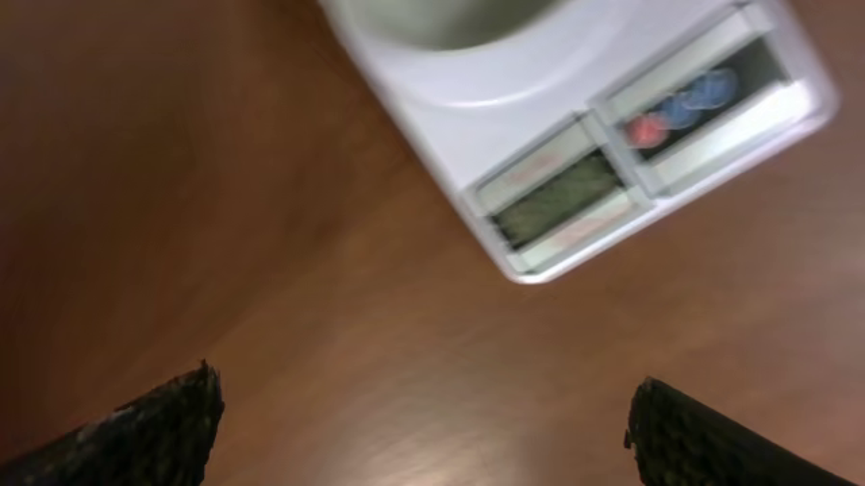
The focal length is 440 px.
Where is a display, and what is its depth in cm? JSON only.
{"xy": [587, 181], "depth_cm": 20.9}
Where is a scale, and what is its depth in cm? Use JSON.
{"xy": [584, 108], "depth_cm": 20.0}
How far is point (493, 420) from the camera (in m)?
0.270
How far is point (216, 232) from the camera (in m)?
0.306
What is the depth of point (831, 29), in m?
0.185
